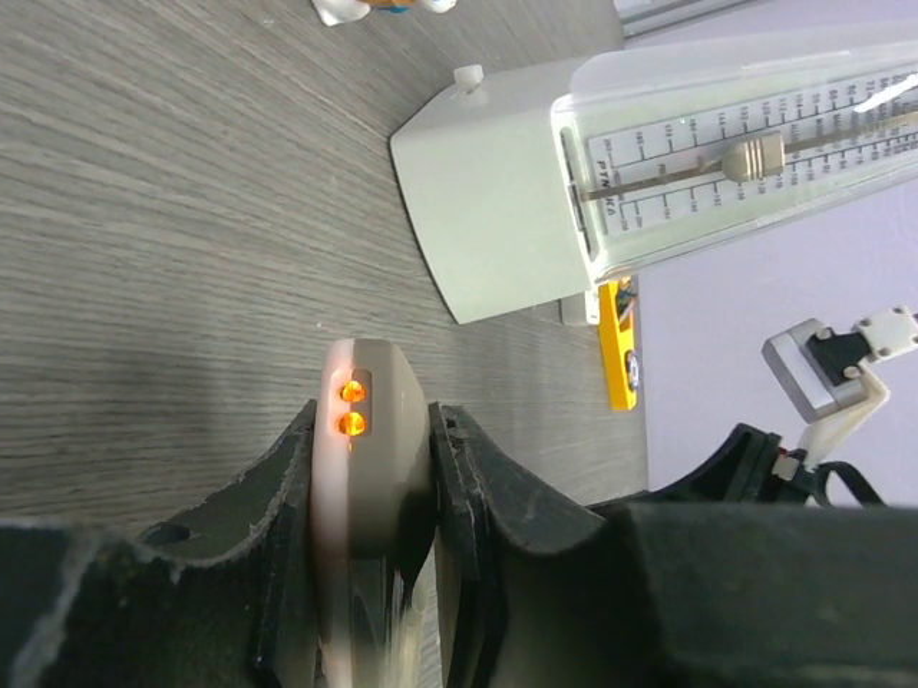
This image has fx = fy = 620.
Q: Is the white metronome at column 590, row 165 on the gripper's line, within 30 millimetres? Return JSON.
A: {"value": false}
Q: How much approach distance remains between the fingertips and the white metronome at column 590, row 165 (millimetres)? Return JSON.
A: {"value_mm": 129}
